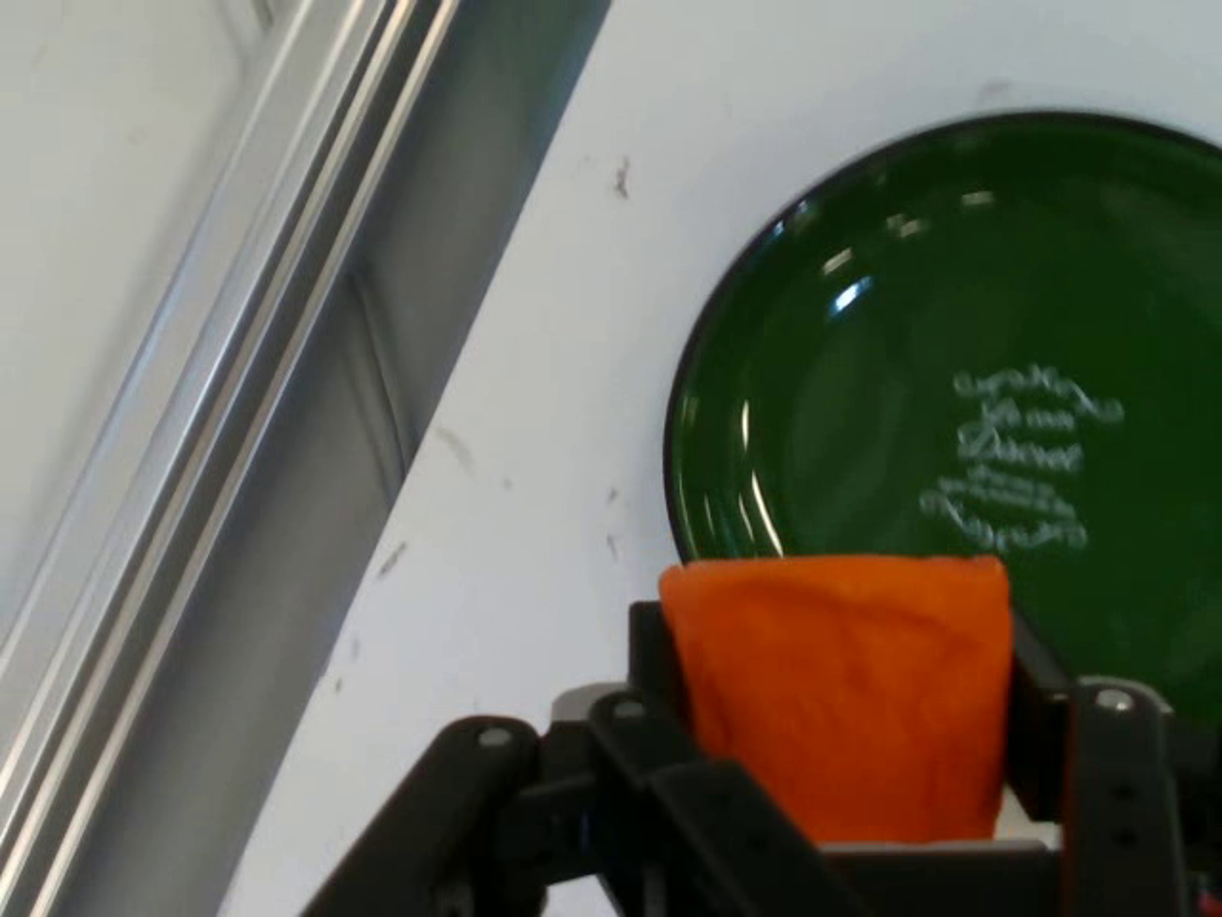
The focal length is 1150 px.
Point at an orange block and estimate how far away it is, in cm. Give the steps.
Location: (850, 677)
Opposite edges: (690, 699), (1007, 699)
Apparent size = 1007 - 690 = 317 px
Real size ≈ 4.3 cm
Depth = focal length · real size / apparent size = 1150 · 4.3 / 317 = 15.6 cm
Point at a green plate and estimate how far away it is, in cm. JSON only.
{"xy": [961, 354], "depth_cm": 40.9}
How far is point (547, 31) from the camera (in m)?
0.820
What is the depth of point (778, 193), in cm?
45.5
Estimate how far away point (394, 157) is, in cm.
60.9
